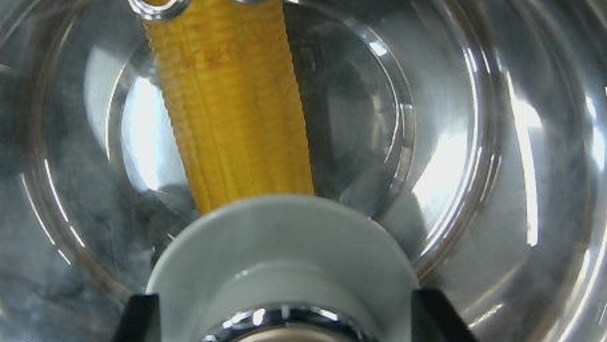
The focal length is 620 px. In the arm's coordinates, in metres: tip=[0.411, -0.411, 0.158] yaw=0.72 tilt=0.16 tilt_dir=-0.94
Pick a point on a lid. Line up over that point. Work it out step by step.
Lid: at (476, 71)
Going straight down, the gripper lands at: (284, 320)
Gap right in the image ≈ 0.079 m
Gap up in the image ≈ 0.044 m
Image right, in the arm's axes = (cos(yaw), sin(yaw)) = (cos(0.72), sin(0.72)) = (0.752, 0.659)
Image up, in the arm's axes = (-sin(yaw), cos(yaw)) = (-0.659, 0.752)
Move = gap right × image right + gap up × image up = 0.079 × (0.752, 0.659) + 0.044 × (-0.659, 0.752) = (0.030, 0.085) m
Goal = tip + move = (0.411, -0.411) + (0.030, 0.085) = (0.441, -0.326) m
Length of the move = √(0.030² + 0.085²) = 0.090 m
Already lined up (within 0.02 m)? 0.090 ≥ 0.02, so no
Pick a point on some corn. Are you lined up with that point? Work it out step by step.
Corn: at (222, 55)
Going straight down, the gripper lands at: (284, 320)
Gap right in the image ≈ -0.016 m
Gap up in the image ≈ 0.057 m
Image right, in the arm's axes = (cos(yaw), sin(yaw)) = (cos(0.72), sin(0.72)) = (0.752, 0.659)
Image up, in the arm's axes = (-sin(yaw), cos(yaw)) = (-0.659, 0.752)
Move = gap right × image right + gap up × image up = -0.016 × (0.752, 0.659) + 0.057 × (-0.659, 0.752) = (-0.050, 0.032) m
Goal = tip + move = (0.411, -0.411) + (-0.050, 0.032) = (0.361, -0.379) m
Length of the move = √((-0.050)² + 0.032²) = 0.059 m
Lined up (within 0.02 m)? 0.059 ≥ 0.02, so no
